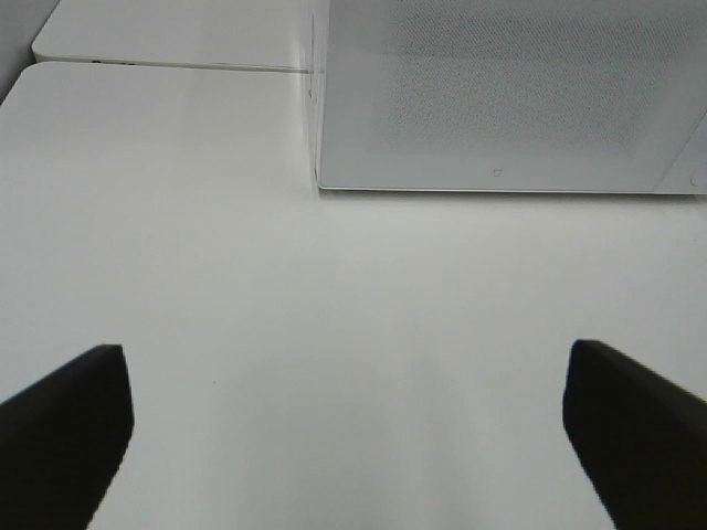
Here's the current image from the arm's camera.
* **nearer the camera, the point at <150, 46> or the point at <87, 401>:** The point at <87, 401>
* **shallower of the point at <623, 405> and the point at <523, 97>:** The point at <623, 405>
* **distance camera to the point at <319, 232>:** 47.8 cm
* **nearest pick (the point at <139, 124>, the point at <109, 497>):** The point at <109, 497>
